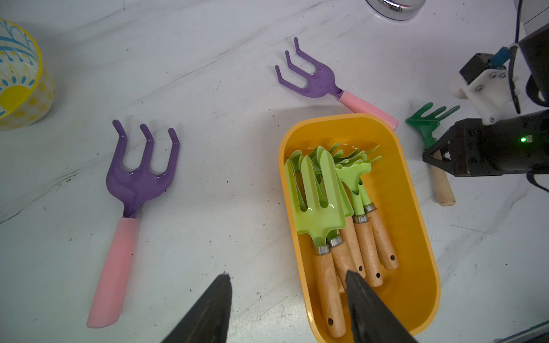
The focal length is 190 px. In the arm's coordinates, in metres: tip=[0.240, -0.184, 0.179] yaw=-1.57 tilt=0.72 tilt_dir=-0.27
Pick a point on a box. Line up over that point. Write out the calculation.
Box: pixel (416, 207)
Where the gripper would land: (252, 240)
Gap right in the image ~ 0.187 m
Gap up in the image ~ 0.037 m
Image right, in the arm's axes = (cos(yaw), sin(yaw)) = (cos(-1.57), sin(-1.57)) = (0.001, -1.000)
Image up, in the arm's axes = (-sin(yaw), cos(yaw)) = (1.000, 0.001)
Move = gap right * image right + gap up * image up = 0.187 * (0.001, -1.000) + 0.037 * (1.000, 0.001) = (0.037, -0.187) m
Goal = tip + move = (0.240, -0.184) + (0.037, -0.187) = (0.277, -0.371) m
Length of the move = sqrt(0.037**2 + (-0.187)**2) = 0.191 m
Lined up before the move (within 0.02 m)? 0.191 >= 0.02, so no
